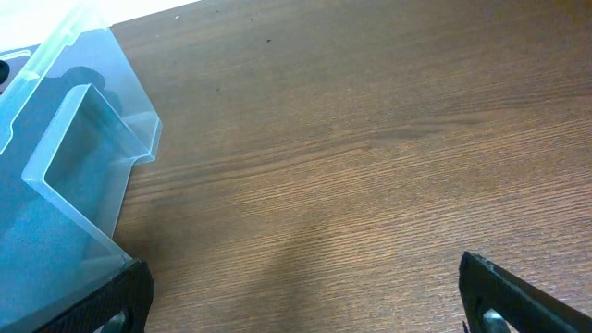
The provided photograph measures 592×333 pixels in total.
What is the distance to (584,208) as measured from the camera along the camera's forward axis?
19.9 centimetres

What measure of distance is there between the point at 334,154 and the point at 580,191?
0.17 m

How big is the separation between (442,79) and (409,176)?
126mm

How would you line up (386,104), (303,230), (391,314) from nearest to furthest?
1. (391,314)
2. (303,230)
3. (386,104)

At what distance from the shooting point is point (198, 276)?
0.22 meters

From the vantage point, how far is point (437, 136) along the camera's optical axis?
10.08 inches

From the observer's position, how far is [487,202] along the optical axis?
0.21 meters

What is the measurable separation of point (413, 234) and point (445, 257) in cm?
2.4

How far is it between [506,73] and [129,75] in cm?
36.4

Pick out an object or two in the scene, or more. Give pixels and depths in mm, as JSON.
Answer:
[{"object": "container", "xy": [83, 166], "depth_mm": 231}]

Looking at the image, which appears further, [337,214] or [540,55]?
[540,55]

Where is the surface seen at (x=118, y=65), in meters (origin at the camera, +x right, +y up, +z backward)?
(-0.160, 0.092, -0.273)

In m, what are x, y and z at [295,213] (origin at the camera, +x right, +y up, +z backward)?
(0.002, -0.038, -0.237)

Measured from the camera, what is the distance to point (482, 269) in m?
0.08

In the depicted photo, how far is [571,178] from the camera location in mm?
213

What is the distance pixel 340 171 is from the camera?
25.3 cm

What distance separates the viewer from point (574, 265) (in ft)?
0.59
